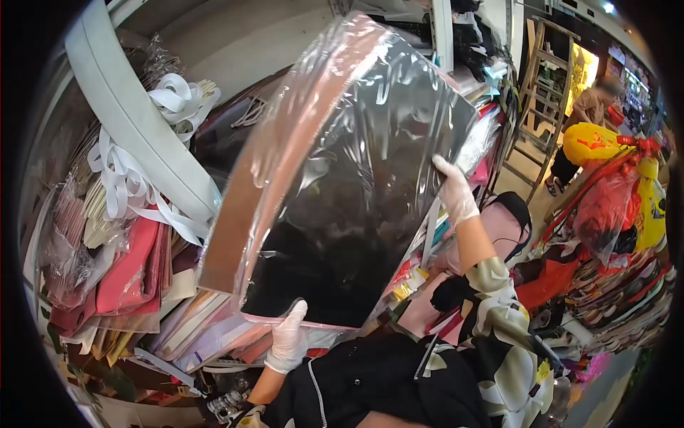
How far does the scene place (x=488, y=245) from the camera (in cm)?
35.7

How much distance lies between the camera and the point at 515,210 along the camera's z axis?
0.951m

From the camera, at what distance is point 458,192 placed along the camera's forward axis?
40.7 cm

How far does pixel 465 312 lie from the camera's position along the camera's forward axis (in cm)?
33.5

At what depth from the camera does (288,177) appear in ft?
0.942

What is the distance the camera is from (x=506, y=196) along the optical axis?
99.3 centimetres

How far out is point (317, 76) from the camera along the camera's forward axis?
278 mm

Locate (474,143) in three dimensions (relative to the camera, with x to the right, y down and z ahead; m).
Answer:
(0.497, -0.281, 0.736)

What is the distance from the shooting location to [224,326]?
0.459 meters

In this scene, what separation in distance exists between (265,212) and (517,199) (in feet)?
4.125

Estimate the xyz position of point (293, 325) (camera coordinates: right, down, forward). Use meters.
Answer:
(-0.090, 0.178, 0.309)

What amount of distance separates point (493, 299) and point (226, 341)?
0.640m

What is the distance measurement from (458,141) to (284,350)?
1.745 feet

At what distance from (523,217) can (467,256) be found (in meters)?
0.922

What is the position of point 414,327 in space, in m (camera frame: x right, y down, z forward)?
(0.493, 0.863, 1.454)

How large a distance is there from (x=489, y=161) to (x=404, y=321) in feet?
4.140

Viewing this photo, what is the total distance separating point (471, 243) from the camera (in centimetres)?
36.8
